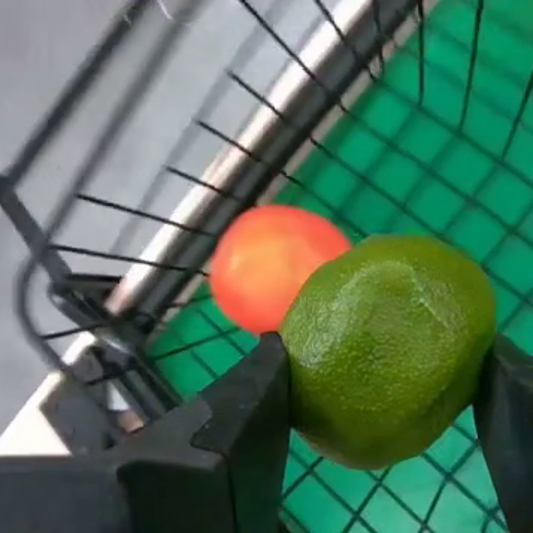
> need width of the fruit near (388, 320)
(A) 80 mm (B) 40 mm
(B)
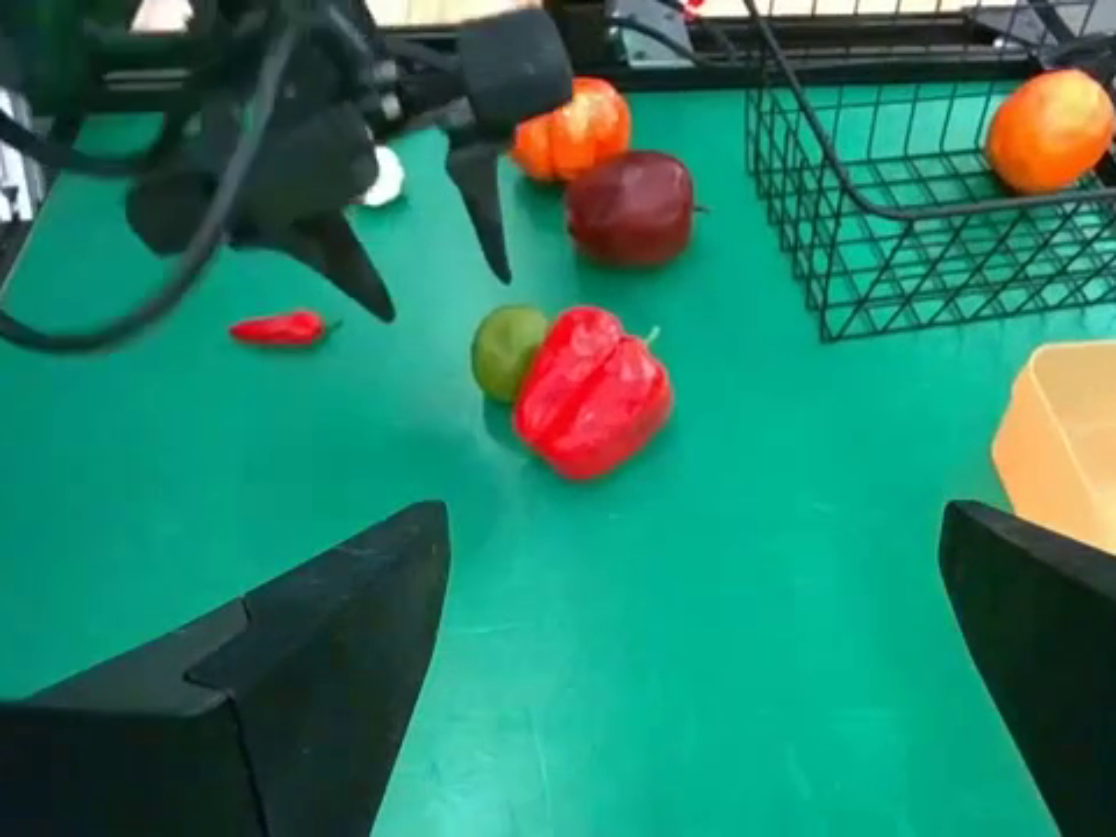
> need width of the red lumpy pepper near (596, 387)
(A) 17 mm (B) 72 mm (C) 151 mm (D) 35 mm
(B)
